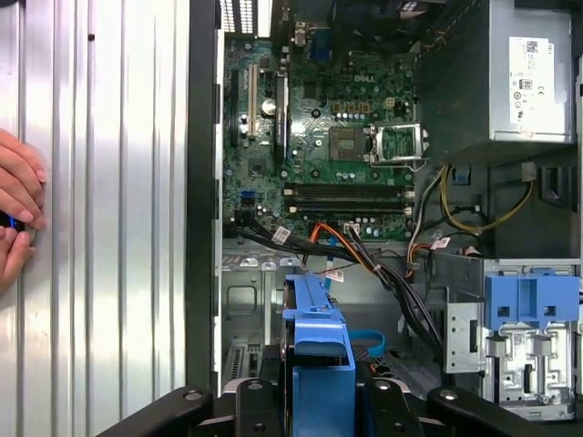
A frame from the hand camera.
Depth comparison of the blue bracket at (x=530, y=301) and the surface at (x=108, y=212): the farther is the surface at (x=108, y=212).
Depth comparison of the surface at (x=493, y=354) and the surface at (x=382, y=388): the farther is the surface at (x=493, y=354).
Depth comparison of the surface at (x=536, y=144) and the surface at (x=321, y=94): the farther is the surface at (x=321, y=94).
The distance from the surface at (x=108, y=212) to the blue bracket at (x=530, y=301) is 461mm.
